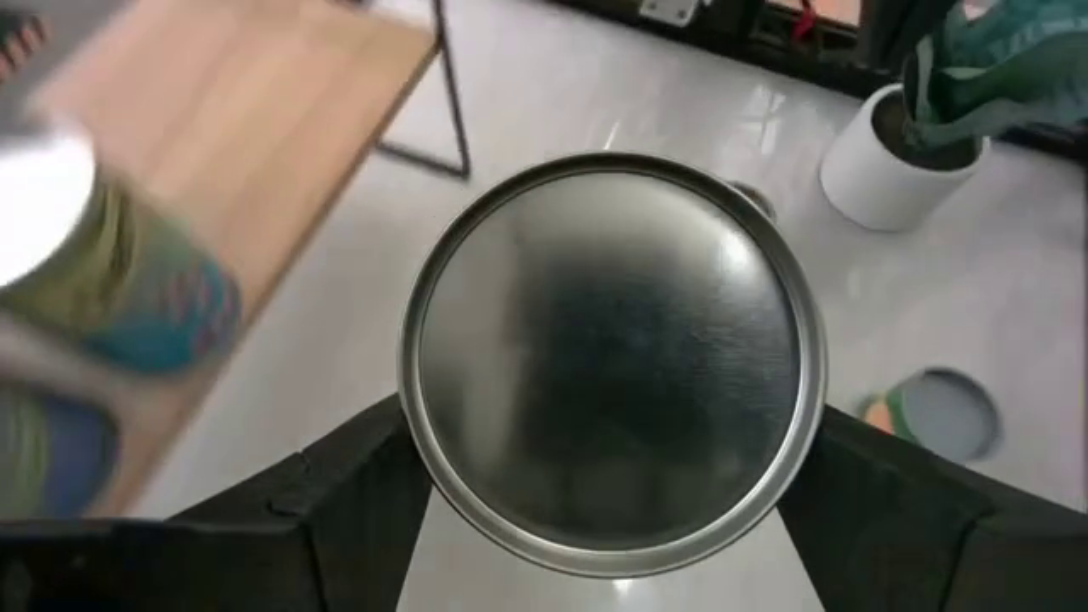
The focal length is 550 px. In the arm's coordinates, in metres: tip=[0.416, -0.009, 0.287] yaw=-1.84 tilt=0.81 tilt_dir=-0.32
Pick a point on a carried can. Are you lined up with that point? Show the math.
Carried can: pixel (612, 356)
Going straight down, the gripper lands at: (599, 407)
Gap right in the image ≈ -0.001 m
Gap up in the image ≈ 0.002 m
Image right, in the arm's axes = (cos(yaw), sin(yaw)) = (cos(-1.84), sin(-1.84)) = (-0.266, -0.964)
Image up, in the arm's axes = (-sin(yaw), cos(yaw)) = (0.964, -0.266)
Move = gap right · image right + gap up · image up = -0.001 · (-0.266, -0.964) + 0.002 · (0.964, -0.266) = (0.002, 0.000) m
Target = tip + move = (0.416, -0.009) + (0.002, 0.000) = (0.418, -0.009) m
Distance to move = √(0.002² + 0.000²) = 0.002 m
Lined up (within 0.02 m)? 0.002 < 0.02, so yes
